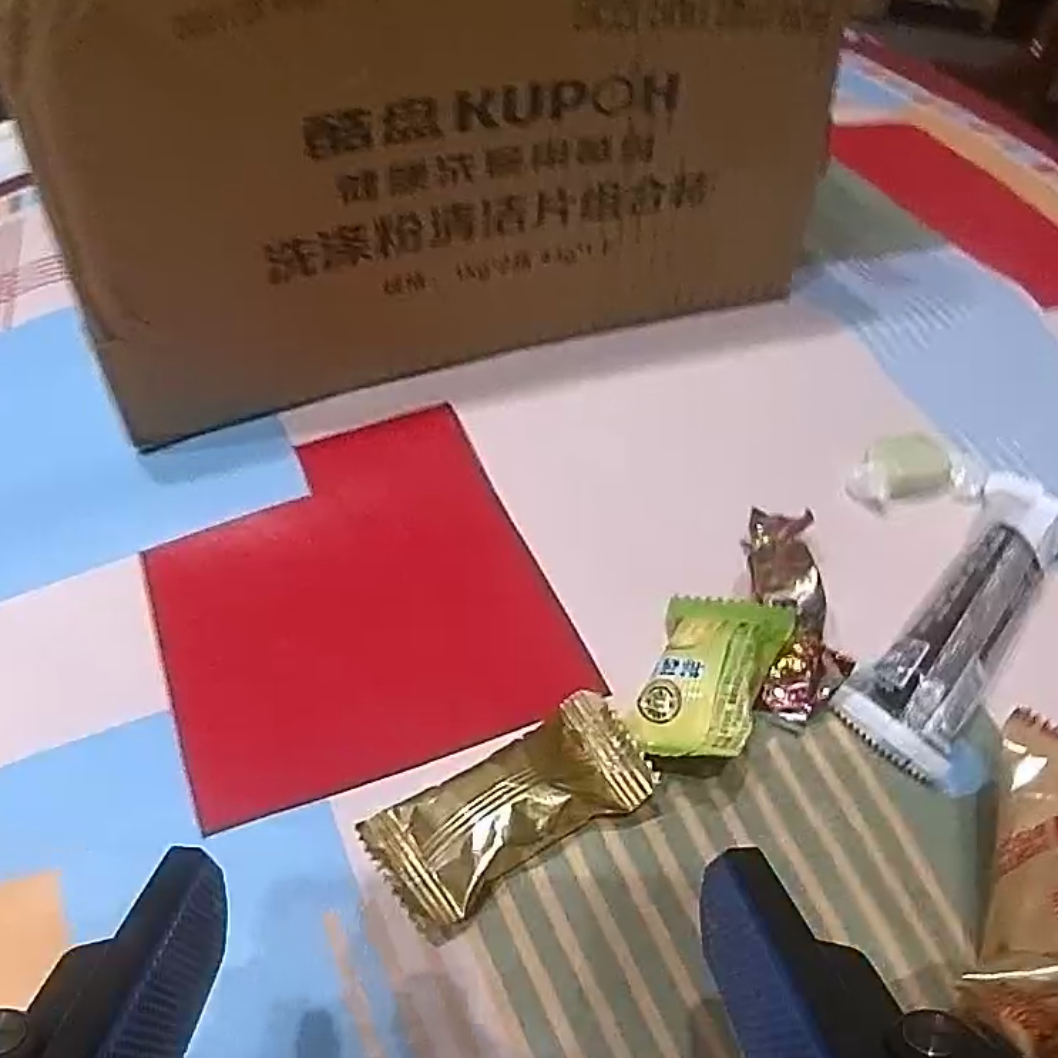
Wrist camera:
Taking the green packet at (709,677) as the fixed target, in which direction, right or left, must the open cardboard box at (417,154) travel within the frame?
right

Which horizontal direction should the brown foil candy at (791,567) be moved so that it is in the centre of the image, not off to one side?
left

Which direction on screen, down or up, brings the pale green candy at (909,470) to the green packet at (709,677)?
down

